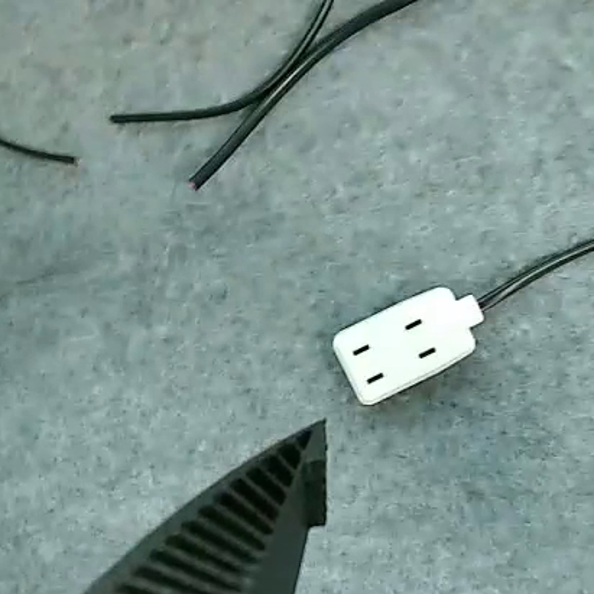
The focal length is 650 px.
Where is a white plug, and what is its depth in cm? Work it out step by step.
Location: (388, 353)
Endpoints: (346, 373), (479, 308)
Apparent size = sqrt((479 - 346)^2 + (373 - 308)^2) = 148 px
Real size: about 5.5 cm
Depth = focal length * real size / apparent size = 650 * 5.5 / 148 = 24.2 cm
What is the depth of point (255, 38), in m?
0.263
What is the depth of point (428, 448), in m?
0.265
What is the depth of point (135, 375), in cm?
27.5
